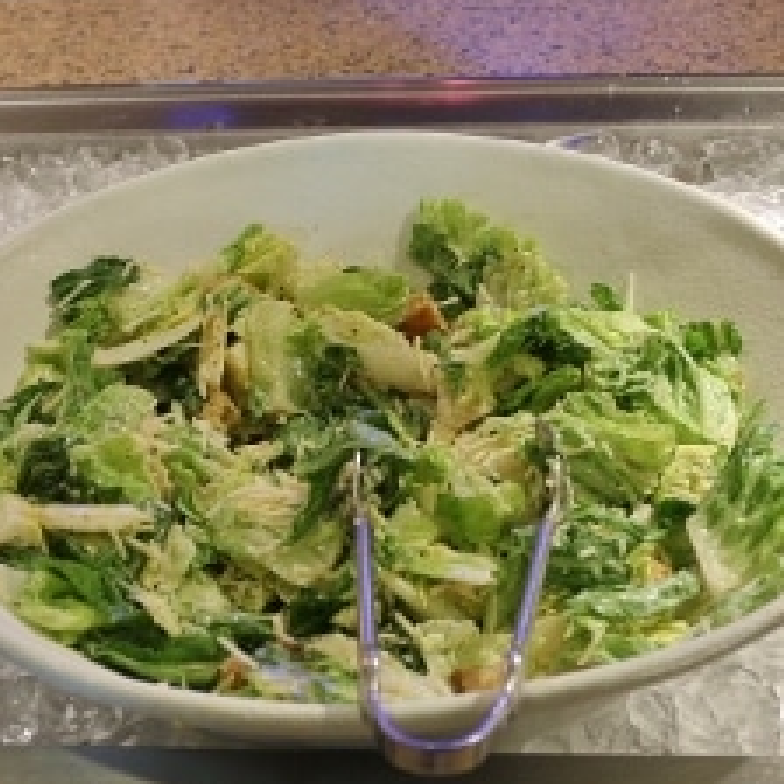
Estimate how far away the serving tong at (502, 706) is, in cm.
59.4
